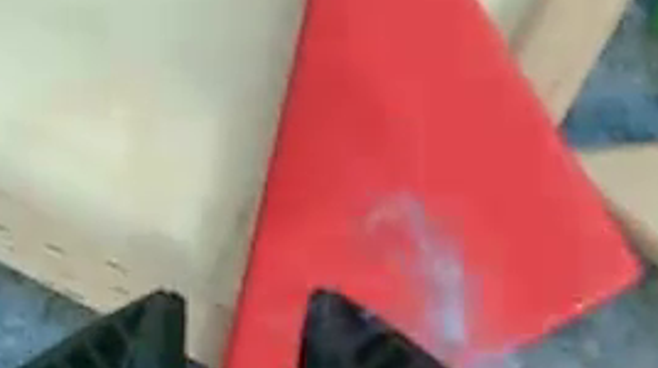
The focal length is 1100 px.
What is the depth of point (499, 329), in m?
0.148
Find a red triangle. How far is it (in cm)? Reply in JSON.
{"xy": [428, 192], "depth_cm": 14.4}
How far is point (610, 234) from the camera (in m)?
0.144
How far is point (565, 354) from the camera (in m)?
0.158
